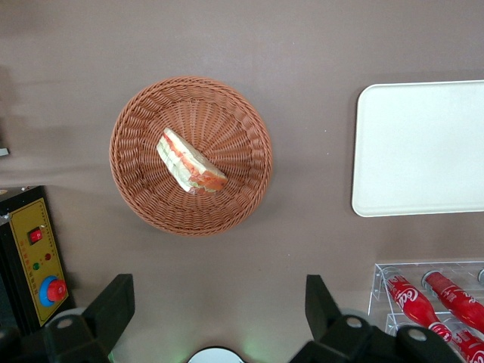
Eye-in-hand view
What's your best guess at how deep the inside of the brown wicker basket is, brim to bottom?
4.5cm
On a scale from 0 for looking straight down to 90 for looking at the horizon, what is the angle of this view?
15°
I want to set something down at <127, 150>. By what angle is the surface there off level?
58°
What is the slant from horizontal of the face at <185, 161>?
50°
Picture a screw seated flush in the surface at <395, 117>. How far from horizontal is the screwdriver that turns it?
90°
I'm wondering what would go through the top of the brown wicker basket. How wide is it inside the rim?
27.2cm
